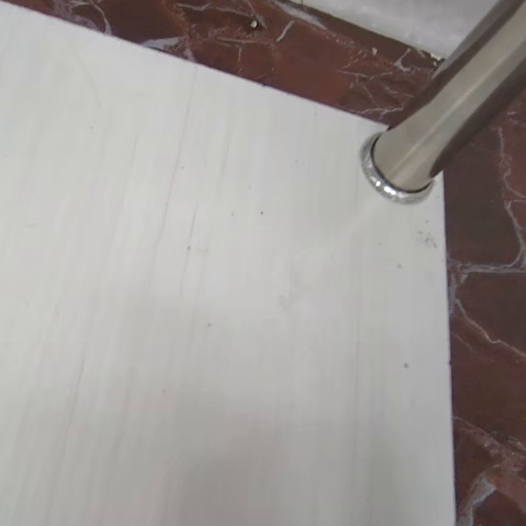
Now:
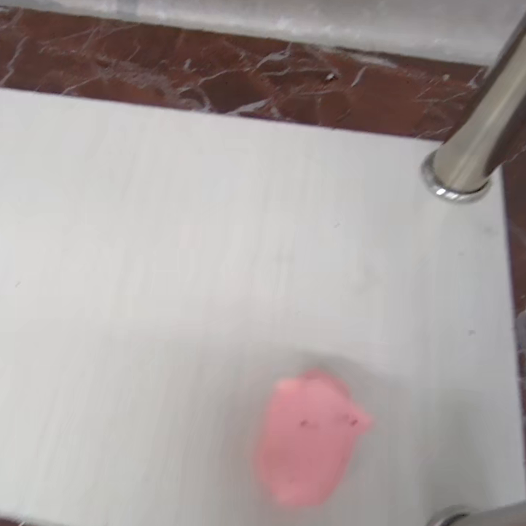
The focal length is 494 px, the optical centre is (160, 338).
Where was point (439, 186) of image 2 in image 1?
[378, 178]
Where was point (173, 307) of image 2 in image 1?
[38, 304]
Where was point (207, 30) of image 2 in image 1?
out of view
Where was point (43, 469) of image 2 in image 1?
out of view
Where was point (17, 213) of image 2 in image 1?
out of view
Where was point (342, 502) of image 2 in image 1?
out of view
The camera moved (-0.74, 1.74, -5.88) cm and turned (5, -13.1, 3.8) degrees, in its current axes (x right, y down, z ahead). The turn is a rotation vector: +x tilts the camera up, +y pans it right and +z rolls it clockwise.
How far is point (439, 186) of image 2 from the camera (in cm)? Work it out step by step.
Match in image 1: (378, 178)
Lens distortion: small, but non-square pixels can throw off triangulation
Depth by eye ~ 22.8 cm
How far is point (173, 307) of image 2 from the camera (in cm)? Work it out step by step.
Match in image 1: (38, 304)
Lens distortion: small
With the camera's turn undone = (38, 304) rotated by (-5, 13.1, -3.8) degrees = (153, 352)
Disparity in y = 352 - 307 = 45 px
Pixels from centre = 352 - 338 = 14 px
Depth = (focal length * move down - pixels from centre * move ahead) / disparity = (494 * 1.74 - 14 * (-5.88)) / 45 = (859.56 - (-82.32)) / 45 = 941.88 / 45 = 20.9 cm
